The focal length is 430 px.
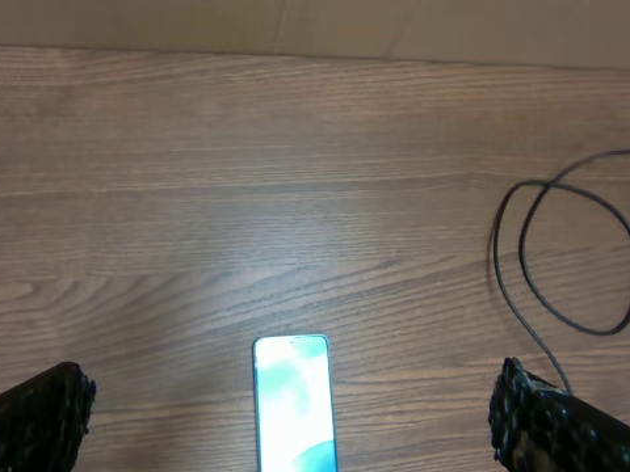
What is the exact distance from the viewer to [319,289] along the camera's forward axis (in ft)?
1.505

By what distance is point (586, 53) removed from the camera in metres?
0.591

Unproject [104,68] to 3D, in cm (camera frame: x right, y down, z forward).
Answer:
(-23.3, -18.5, 45.8)

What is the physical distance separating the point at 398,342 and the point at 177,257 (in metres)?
0.251

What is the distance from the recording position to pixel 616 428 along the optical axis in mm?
68

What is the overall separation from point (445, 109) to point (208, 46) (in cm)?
30.4

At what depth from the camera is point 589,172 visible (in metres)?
0.585

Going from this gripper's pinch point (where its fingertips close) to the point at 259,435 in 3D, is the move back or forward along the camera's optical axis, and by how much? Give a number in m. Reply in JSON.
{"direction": "forward", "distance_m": 0.312}

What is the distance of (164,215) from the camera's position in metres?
0.437

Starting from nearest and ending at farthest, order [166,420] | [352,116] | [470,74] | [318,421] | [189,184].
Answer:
[166,420] < [318,421] < [189,184] < [352,116] < [470,74]

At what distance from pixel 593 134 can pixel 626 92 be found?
0.103 m

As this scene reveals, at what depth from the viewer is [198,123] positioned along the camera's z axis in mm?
470

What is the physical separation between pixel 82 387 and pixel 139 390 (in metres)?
0.341

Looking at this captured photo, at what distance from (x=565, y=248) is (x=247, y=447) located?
1.465ft

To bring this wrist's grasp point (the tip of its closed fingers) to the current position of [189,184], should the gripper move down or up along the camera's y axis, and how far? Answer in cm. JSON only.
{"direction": "up", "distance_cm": 8.9}

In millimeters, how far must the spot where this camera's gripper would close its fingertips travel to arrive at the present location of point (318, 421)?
359

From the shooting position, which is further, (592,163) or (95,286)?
(592,163)

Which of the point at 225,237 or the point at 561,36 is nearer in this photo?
the point at 225,237

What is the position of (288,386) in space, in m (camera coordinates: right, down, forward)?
(-0.027, 0.149, 0.421)

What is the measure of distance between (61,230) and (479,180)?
479 mm

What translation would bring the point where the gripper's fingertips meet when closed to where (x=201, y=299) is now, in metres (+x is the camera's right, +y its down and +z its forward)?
(-0.110, 0.030, 0.331)

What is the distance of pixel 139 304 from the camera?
1.349 ft

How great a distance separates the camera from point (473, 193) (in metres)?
0.534

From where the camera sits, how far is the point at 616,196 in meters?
0.587

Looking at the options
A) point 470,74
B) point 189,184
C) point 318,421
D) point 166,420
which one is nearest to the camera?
point 166,420

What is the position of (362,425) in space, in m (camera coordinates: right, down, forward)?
(0.048, 0.194, 0.436)

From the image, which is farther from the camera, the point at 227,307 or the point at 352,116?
the point at 352,116
